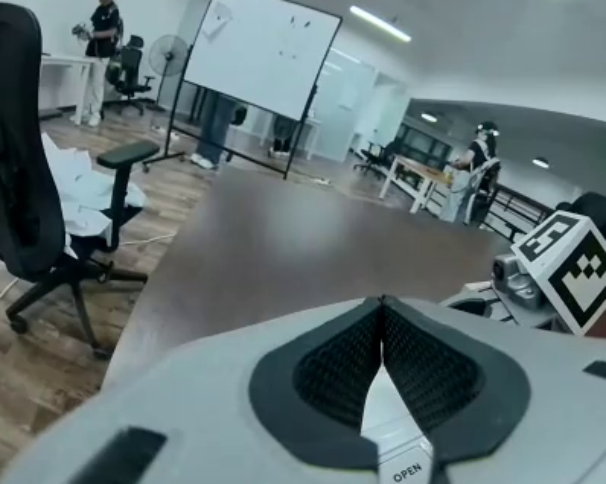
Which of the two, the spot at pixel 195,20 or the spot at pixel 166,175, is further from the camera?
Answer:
spot at pixel 195,20
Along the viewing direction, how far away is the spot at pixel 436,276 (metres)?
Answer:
0.43
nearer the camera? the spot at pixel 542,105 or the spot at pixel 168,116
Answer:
spot at pixel 542,105
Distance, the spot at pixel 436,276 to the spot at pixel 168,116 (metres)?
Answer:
4.95
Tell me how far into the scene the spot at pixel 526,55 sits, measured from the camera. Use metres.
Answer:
1.48
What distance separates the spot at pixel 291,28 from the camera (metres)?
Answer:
1.34
